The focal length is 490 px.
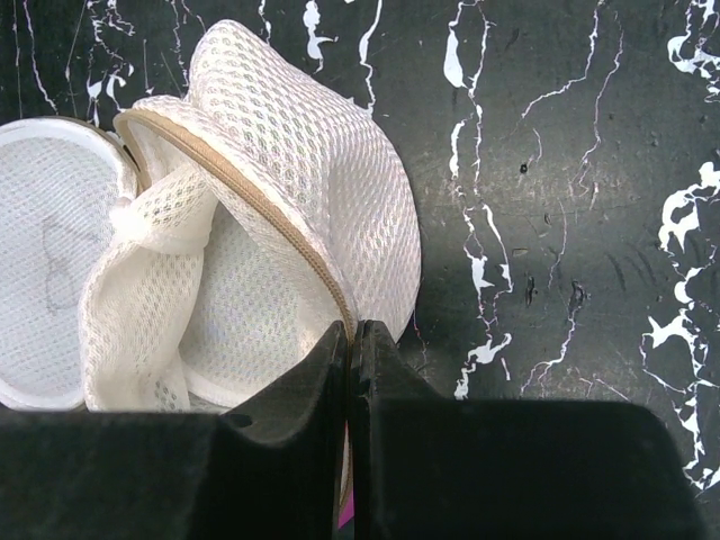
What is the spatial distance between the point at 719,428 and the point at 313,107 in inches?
8.82

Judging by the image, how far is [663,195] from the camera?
0.212 metres

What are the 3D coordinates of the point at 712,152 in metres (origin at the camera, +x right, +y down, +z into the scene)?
(0.155, -0.052, 0.207)

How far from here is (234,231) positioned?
23.4cm

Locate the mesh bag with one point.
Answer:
(273, 168)

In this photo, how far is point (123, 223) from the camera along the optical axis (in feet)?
0.671

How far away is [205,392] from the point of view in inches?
9.77

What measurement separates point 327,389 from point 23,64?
297 mm

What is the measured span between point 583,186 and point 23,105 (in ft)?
1.002

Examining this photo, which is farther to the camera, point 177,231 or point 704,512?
point 177,231

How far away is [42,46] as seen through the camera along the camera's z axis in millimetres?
278

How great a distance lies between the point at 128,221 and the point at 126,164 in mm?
66

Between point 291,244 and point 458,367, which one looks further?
point 458,367

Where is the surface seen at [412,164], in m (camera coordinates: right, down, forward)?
(0.026, -0.051, 0.236)

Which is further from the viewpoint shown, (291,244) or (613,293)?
(613,293)

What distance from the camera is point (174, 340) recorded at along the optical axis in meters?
0.232

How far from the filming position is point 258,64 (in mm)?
163

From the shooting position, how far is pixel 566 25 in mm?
217
